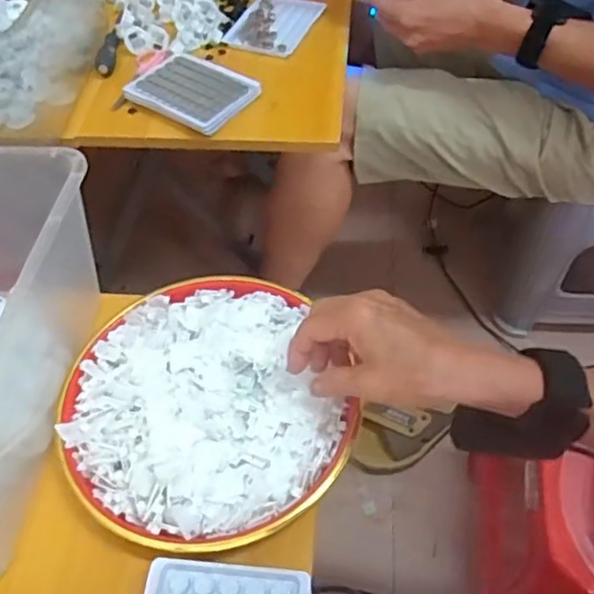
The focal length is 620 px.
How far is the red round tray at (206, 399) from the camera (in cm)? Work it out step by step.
Endpoints: (59, 410), (360, 410)
Physical size ≈ 22.5 cm
Size in the image = 360 - 59 = 301 px
Distance from the camera = focal length · physical size / size in the image = 620 · 22.5 / 301 = 46.3 cm
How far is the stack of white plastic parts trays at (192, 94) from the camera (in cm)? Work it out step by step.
Endpoints: (123, 96), (260, 84)
Physical size ≈ 15.9 cm
Size in the image = √((260 - 123)² + (96 - 84)²) = 138 px
Distance from the camera = focal length · physical size / size in the image = 620 · 15.9 / 138 = 71.4 cm
